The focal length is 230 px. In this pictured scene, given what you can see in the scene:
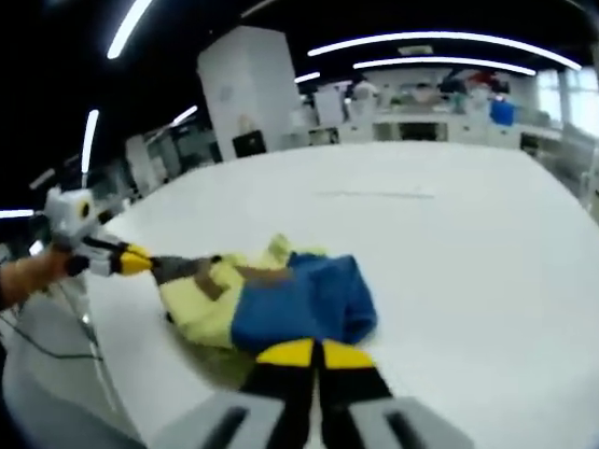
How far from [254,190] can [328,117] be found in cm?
203.6

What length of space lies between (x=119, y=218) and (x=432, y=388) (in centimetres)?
170.5

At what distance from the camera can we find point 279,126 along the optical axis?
2905 mm

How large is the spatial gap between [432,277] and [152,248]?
630 mm

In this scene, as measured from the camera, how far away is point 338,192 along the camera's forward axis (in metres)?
0.523

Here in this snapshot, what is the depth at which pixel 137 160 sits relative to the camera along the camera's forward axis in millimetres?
4317

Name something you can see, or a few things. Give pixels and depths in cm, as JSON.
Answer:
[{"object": "garment", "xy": [281, 296], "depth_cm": 17.0}]

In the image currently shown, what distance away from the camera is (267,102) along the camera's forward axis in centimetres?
269.3

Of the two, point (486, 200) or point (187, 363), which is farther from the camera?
point (486, 200)

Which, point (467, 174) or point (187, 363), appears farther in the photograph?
point (467, 174)

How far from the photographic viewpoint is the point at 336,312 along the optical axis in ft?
0.557

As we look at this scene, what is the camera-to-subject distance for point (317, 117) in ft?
8.441

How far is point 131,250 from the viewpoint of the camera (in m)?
0.261

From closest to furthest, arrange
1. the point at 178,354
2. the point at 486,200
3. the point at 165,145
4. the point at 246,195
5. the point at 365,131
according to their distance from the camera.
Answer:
the point at 178,354 < the point at 486,200 < the point at 246,195 < the point at 365,131 < the point at 165,145

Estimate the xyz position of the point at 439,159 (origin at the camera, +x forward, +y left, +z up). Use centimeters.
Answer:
(60.5, -44.2, 21.4)

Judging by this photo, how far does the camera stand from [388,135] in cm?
249.4

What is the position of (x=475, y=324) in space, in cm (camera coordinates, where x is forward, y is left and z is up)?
(15.4, -17.1, -9.6)

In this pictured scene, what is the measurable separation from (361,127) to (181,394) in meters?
2.469
